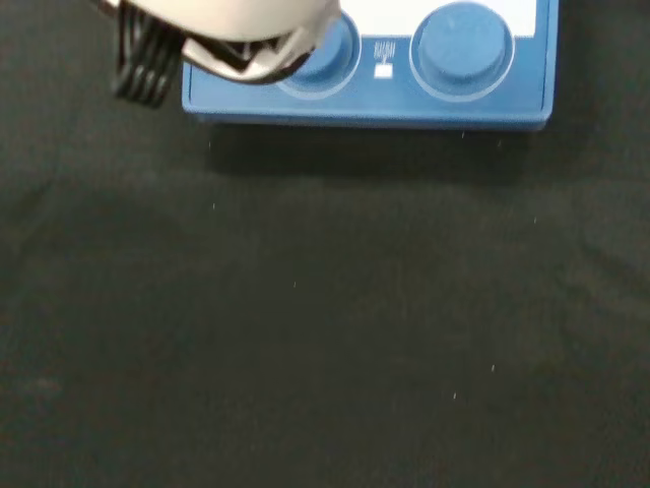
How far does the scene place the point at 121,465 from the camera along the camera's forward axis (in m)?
0.242

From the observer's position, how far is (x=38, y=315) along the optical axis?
0.271 meters

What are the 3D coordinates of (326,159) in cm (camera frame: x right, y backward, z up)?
(-0.1, -29.7, 4.1)

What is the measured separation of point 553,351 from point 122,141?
222mm

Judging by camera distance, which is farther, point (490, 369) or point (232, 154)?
point (232, 154)

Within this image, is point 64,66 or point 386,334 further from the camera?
point 64,66

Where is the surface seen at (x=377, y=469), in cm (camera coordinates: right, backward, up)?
(1.8, -23.3, -8.4)

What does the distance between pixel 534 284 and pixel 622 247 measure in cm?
4.3

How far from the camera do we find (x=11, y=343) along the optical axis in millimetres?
268

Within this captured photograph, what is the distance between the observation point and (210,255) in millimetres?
275

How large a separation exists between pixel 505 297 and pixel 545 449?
0.060 meters

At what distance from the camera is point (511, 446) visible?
0.231 m

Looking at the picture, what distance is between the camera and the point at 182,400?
0.819 feet

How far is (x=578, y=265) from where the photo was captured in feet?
0.858

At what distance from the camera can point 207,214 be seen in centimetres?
28.6

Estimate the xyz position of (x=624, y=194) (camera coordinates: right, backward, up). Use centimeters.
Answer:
(13.0, -27.4, 2.2)

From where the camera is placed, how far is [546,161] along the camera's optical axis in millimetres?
284

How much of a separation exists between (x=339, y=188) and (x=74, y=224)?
124 mm

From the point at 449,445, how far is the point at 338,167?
0.439 ft

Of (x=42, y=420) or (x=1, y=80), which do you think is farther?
(x=1, y=80)

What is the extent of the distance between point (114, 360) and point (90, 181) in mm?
93
